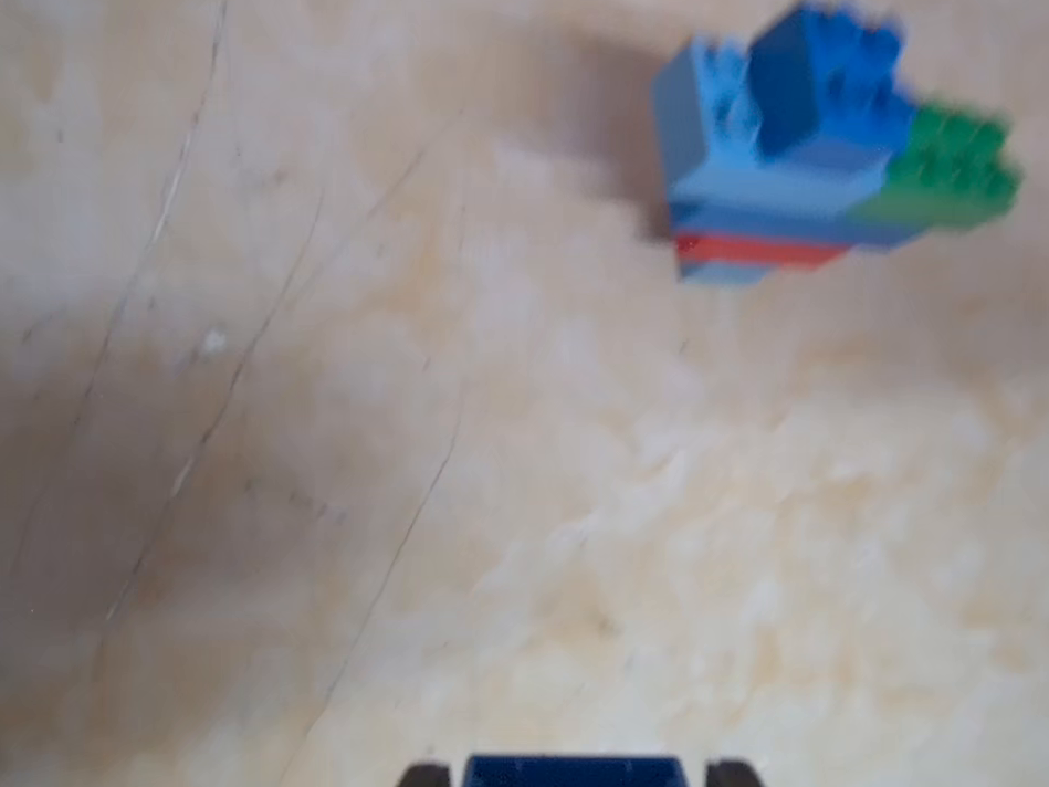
Prompt: Grasp planning: width of the blue toy brick seen at (824, 55)?
Response: Just about 3.5 centimeters.

Prompt: Quick one: depth of the blue toy brick seen at (824, 55)?
Response: Looks like 17.6 centimeters.

